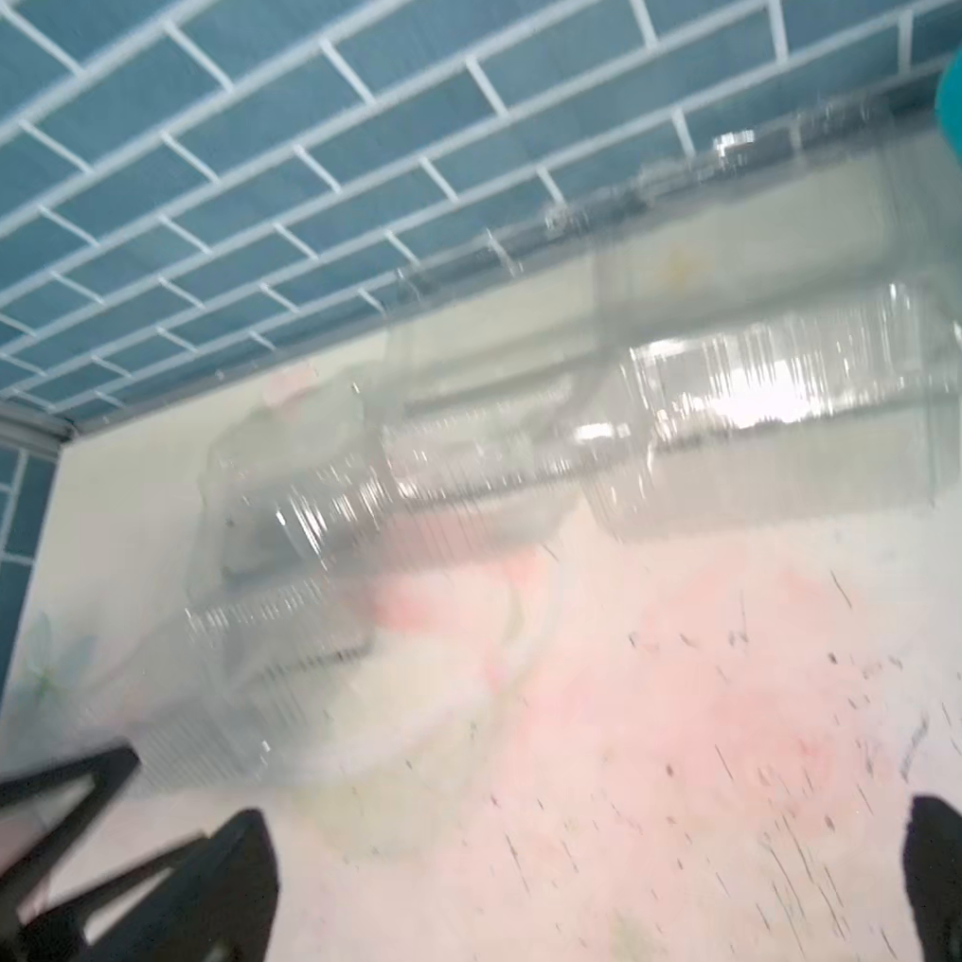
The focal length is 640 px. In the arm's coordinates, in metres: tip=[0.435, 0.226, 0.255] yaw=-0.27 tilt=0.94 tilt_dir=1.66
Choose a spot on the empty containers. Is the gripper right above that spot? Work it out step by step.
Empty containers: at (765, 406)
Where the gripper would land: (796, 776)
Gap right in the picture ≈ 0.006 m, ignoring height (the point only appears left of the landing spot because of the viewpoint)
Gap up in the picture ≈ 0.176 m
Picture right, in the arm's axes = (cos(yaw), sin(yaw)) = (cos(-0.27), sin(-0.27)) = (0.964, -0.267)
Picture up, in the arm's axes = (-sin(yaw), cos(yaw)) = (0.267, 0.964)
Move = gap right × picture right + gap up × picture up = 0.006 × (0.964, -0.267) + 0.176 × (0.267, 0.964) = (0.053, 0.168) m
Goal = tip + move = (0.435, 0.226) + (0.053, 0.168) = (0.488, 0.394) m
Length of the move = √(0.053² + 0.168²) = 0.176 m
Lined up (within 0.02 m)? 0.176 ≥ 0.02, so no
